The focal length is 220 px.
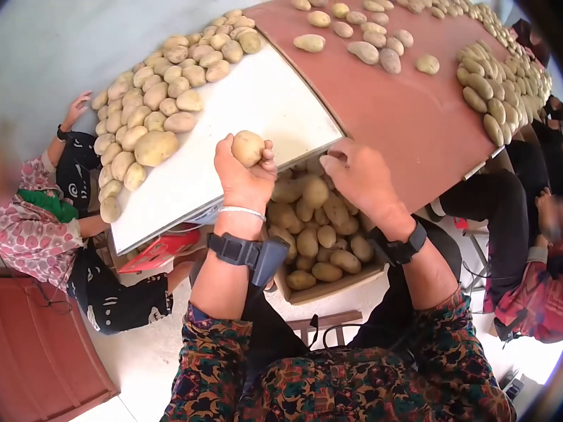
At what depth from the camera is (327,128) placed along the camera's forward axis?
39.3 cm

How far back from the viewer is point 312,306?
725 mm

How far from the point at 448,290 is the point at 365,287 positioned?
0.54 metres

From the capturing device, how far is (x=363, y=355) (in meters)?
0.25

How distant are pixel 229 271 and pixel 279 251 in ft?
0.23

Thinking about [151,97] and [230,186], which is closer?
[230,186]

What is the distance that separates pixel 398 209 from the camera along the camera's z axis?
24.0 cm

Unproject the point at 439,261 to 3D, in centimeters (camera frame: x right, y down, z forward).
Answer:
(21.3, 6.5, 22.7)

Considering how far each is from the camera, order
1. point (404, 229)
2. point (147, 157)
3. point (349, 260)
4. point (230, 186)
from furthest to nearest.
point (349, 260) > point (147, 157) > point (230, 186) > point (404, 229)

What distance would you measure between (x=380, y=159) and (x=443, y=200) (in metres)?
0.50

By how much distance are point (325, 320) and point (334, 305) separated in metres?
0.06

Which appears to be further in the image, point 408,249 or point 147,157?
point 147,157

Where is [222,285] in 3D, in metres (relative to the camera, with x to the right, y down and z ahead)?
(-0.075, 0.096, 0.259)

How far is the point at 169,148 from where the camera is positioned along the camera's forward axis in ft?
1.31

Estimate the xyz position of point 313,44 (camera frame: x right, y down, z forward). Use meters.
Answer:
(0.083, -0.373, 0.375)

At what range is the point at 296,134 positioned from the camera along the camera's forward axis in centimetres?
40.2

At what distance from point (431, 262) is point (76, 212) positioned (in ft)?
3.36

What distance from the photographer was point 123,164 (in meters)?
0.40

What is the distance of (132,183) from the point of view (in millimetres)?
398

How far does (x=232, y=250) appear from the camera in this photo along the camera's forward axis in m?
0.26

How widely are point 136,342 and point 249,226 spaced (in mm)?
1041

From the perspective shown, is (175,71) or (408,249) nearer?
(408,249)

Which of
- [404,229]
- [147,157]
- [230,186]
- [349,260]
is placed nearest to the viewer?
[404,229]
